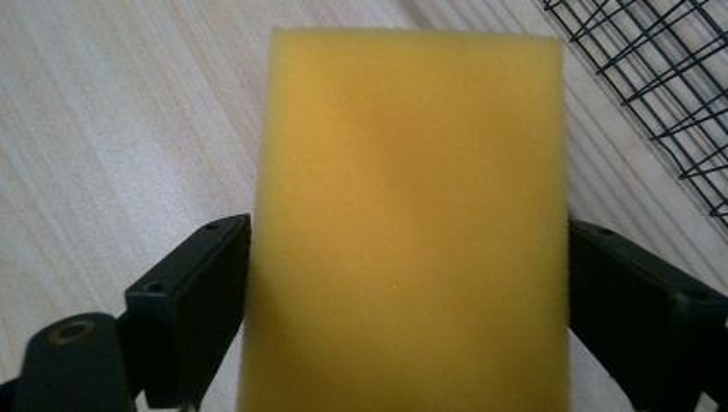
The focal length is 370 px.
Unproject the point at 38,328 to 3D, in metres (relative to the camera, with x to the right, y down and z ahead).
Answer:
(-0.095, 0.036, 0.109)

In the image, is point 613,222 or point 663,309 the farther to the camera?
point 613,222

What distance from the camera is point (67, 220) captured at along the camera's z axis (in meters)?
0.114

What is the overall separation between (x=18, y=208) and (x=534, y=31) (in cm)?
17.3

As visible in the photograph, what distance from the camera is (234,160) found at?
0.116 metres

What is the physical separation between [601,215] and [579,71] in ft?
0.153

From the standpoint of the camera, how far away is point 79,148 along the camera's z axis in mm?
117

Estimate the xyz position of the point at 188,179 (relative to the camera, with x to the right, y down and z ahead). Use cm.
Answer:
(-5.4, -0.8, 11.5)

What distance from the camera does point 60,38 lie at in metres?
0.123

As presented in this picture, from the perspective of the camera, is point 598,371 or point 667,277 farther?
point 598,371

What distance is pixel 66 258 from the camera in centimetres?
11.2

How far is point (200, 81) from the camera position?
12.0cm

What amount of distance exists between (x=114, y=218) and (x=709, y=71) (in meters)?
0.191

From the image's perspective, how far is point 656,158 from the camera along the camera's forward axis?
0.373 feet

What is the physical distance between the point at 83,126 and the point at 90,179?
1.8 centimetres

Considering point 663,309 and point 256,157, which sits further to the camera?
point 256,157

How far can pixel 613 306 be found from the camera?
0.233ft

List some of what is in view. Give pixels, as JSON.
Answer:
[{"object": "sponge", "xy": [404, 213]}]
